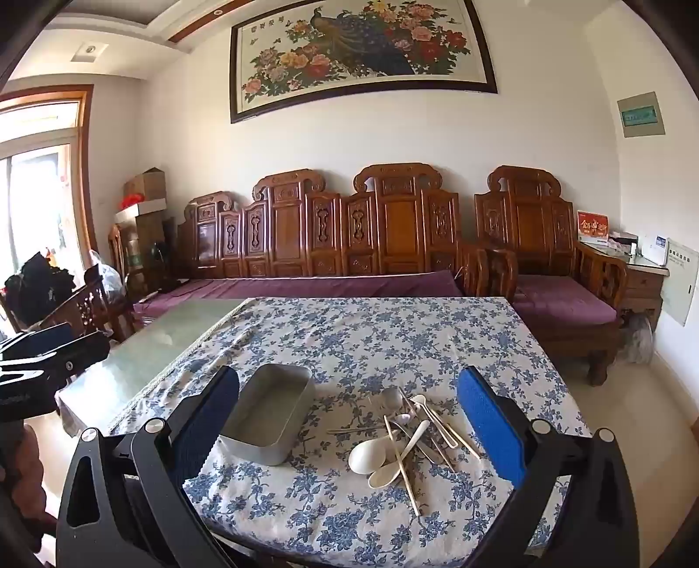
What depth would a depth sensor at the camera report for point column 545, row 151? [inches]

Around 45.9 inches

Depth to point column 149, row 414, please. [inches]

Around 17.2 inches

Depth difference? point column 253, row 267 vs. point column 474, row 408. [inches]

Around 65.7 inches

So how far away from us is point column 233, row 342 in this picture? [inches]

Around 28.7 inches

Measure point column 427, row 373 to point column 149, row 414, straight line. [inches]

Around 24.9 inches

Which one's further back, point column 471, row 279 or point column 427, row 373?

Point column 471, row 279

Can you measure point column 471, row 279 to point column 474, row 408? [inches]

Around 44.1 inches

